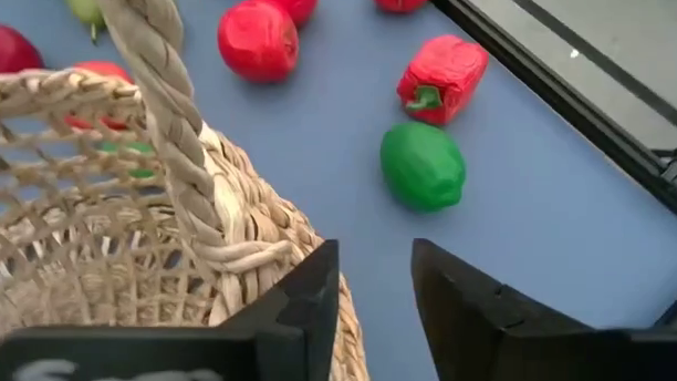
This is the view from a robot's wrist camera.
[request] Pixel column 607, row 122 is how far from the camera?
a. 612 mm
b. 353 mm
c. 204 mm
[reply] b. 353 mm
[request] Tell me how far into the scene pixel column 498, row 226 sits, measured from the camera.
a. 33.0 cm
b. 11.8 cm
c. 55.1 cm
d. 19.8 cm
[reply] a. 33.0 cm
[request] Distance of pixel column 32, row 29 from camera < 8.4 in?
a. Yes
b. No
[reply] b. No
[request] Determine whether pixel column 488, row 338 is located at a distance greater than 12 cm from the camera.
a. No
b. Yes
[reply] a. No
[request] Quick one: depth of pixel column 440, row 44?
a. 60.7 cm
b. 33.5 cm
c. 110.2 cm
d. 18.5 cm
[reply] b. 33.5 cm
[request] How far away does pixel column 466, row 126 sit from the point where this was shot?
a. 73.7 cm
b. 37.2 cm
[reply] b. 37.2 cm
